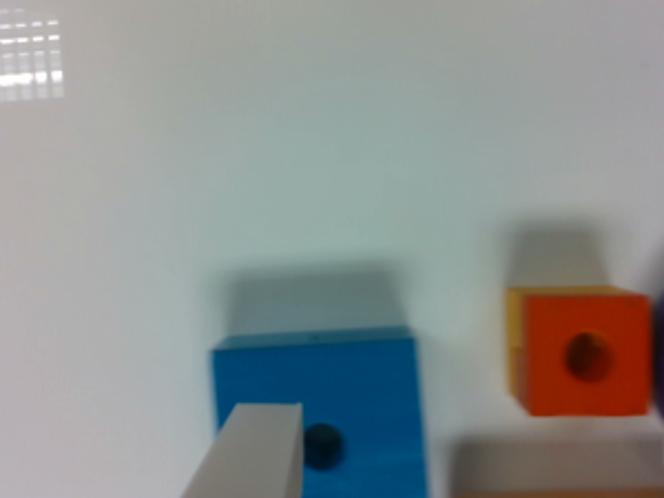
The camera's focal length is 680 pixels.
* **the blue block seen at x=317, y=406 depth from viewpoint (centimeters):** 23
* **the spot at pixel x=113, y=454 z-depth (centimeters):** 26
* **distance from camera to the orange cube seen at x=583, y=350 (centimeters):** 24
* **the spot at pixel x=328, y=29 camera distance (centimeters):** 25
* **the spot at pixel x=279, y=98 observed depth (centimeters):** 25
